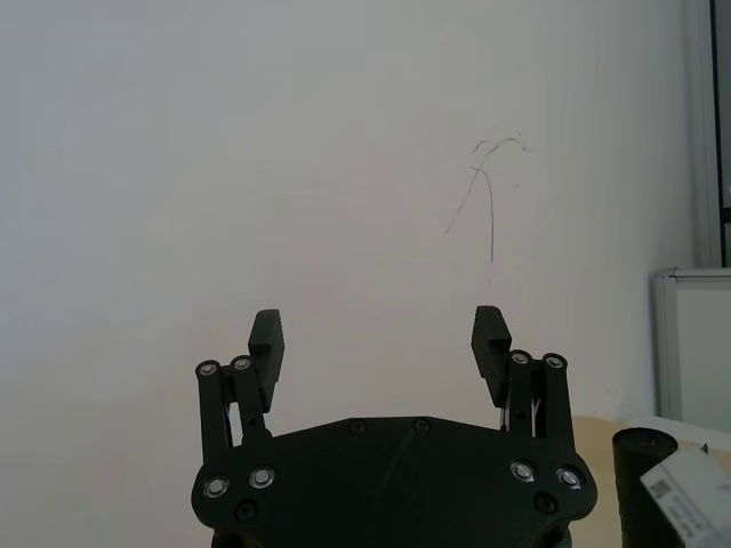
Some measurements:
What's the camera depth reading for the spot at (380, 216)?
412 mm.

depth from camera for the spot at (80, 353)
276 mm.

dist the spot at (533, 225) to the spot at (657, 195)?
409 mm.

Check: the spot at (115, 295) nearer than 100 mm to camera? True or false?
False.

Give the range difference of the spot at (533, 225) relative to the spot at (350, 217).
177 mm.

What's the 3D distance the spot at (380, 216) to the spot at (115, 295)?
224 mm.

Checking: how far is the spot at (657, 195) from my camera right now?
812 mm.

